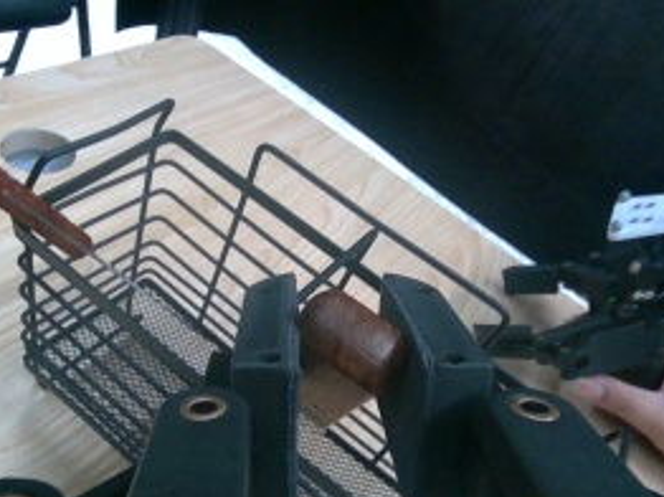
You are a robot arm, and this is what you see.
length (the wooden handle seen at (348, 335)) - 1.9cm
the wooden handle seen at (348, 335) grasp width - 1.1cm
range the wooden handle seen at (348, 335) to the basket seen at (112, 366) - 22.8cm
